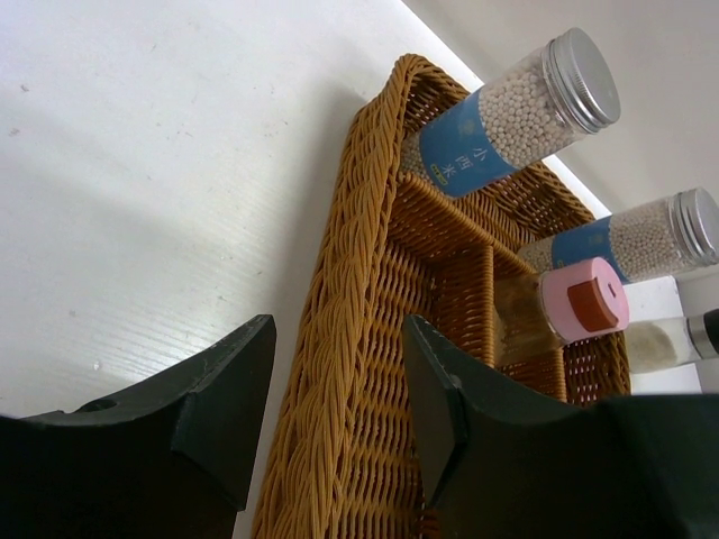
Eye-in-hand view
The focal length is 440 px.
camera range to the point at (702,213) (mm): 304
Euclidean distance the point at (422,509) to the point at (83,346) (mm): 206
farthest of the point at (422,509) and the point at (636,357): point at (636,357)
